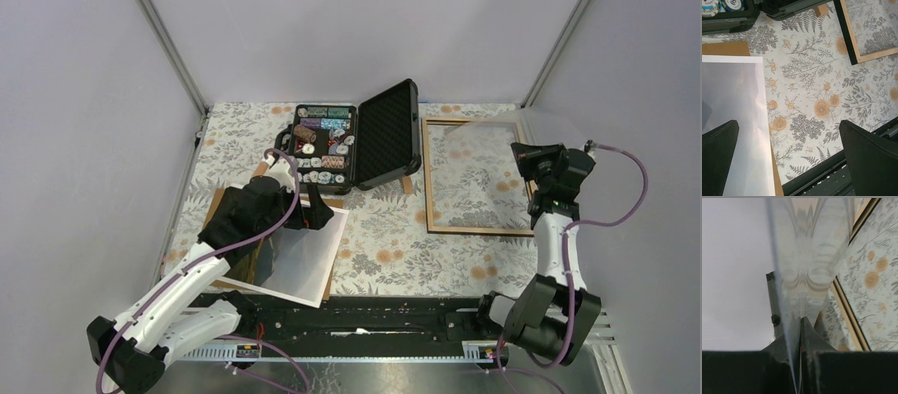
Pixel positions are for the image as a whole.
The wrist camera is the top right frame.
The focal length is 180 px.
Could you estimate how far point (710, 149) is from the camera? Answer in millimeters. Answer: ~93 millimeters.
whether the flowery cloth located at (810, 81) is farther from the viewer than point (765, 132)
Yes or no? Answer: Yes.
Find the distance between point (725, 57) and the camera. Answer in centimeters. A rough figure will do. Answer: ~31 centimeters.
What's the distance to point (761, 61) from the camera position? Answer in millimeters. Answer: ~334 millimeters.
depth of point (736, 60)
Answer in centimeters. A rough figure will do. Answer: ~31 centimeters.
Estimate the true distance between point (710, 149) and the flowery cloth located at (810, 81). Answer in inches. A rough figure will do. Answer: ~12 inches.
